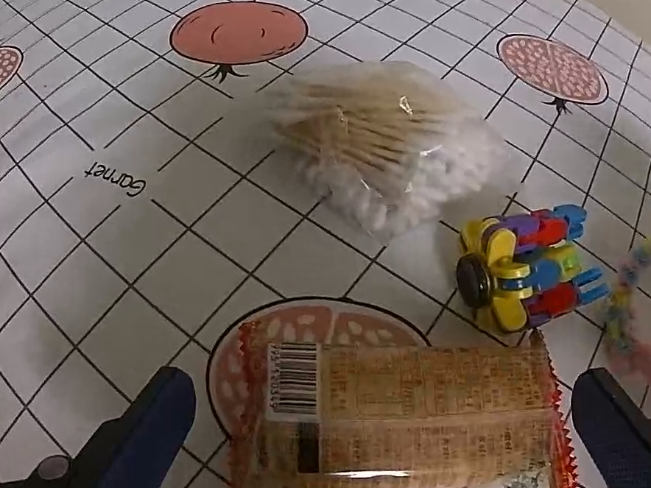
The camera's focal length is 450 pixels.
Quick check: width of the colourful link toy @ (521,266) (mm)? Just about 40 mm.
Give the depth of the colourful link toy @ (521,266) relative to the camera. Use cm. Roughly 12.4 cm.
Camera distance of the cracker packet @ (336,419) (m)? Approximately 0.105 m.
